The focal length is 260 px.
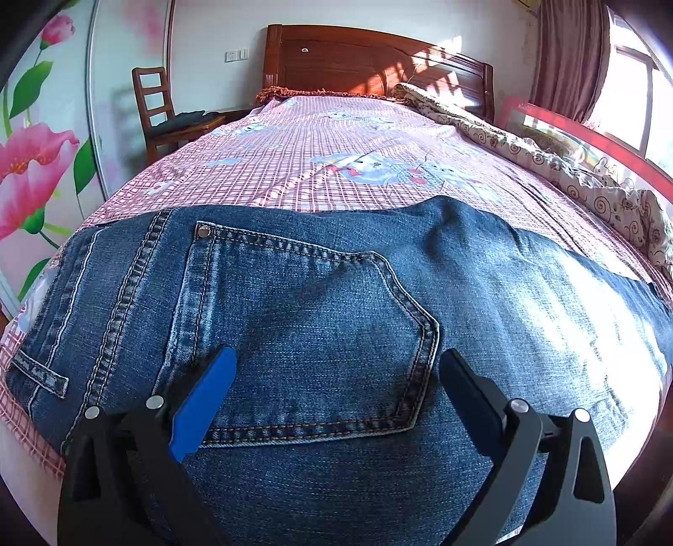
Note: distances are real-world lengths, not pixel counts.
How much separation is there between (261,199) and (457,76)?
6.888 feet

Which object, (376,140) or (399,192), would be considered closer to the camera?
(399,192)

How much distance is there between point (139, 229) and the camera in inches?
5.01

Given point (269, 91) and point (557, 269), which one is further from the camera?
point (269, 91)

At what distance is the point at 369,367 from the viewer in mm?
106

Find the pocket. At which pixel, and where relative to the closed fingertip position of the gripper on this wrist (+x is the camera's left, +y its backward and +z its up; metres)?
(311, 336), offset (0.011, 0.017, 0.011)

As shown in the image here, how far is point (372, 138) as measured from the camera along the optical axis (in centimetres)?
50.6

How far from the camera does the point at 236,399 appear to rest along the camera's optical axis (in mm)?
92

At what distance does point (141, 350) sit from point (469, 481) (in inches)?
5.95

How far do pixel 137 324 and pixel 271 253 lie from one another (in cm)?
8.3

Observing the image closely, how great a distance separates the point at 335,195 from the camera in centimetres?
25.1

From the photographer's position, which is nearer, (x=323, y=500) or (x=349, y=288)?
(x=323, y=500)

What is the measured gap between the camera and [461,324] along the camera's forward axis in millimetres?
127

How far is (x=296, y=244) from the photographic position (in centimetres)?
14.8

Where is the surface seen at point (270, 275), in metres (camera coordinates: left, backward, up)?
(0.034, -0.133, 0.003)

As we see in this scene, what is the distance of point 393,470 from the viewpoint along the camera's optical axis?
0.074m

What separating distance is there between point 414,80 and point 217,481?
2.059m

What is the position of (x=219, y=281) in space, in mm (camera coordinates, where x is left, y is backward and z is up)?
(60, -125, 0)
